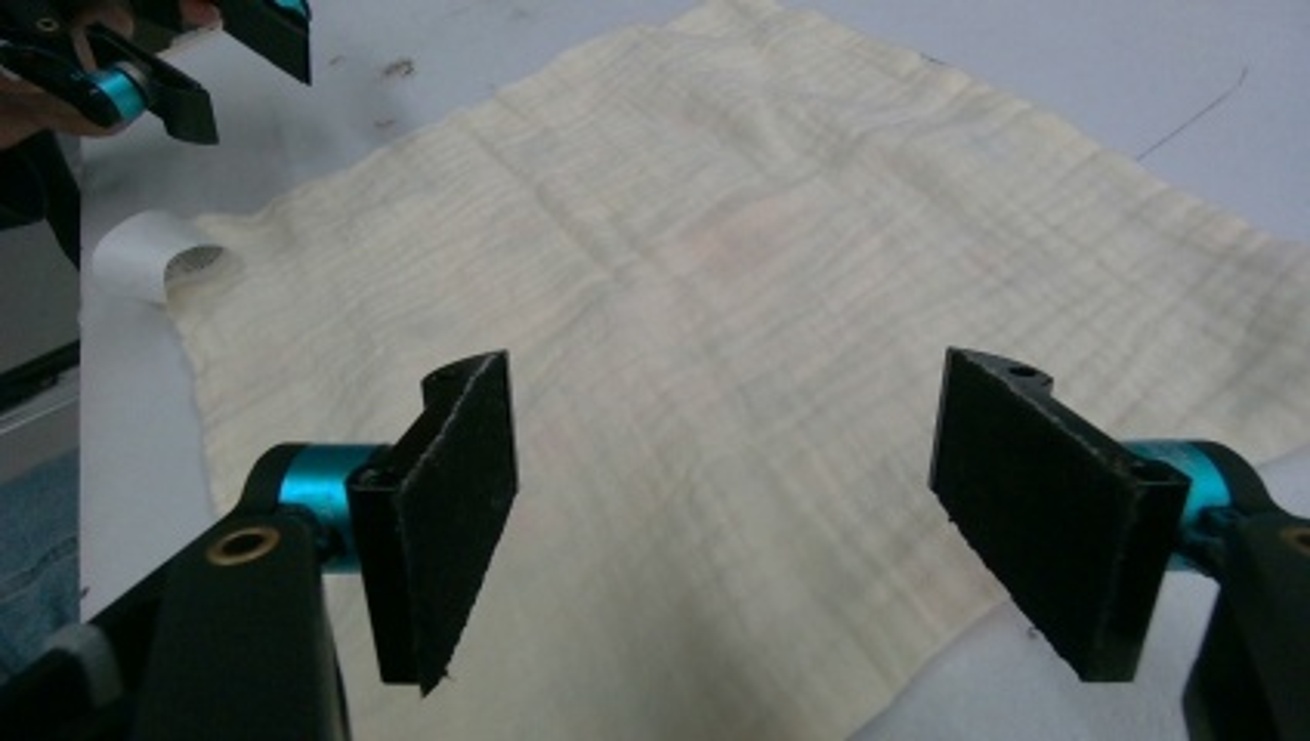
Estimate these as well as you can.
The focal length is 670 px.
Euclidean distance the cloth at <727, 291> to the tag at <146, 257>	8 inches
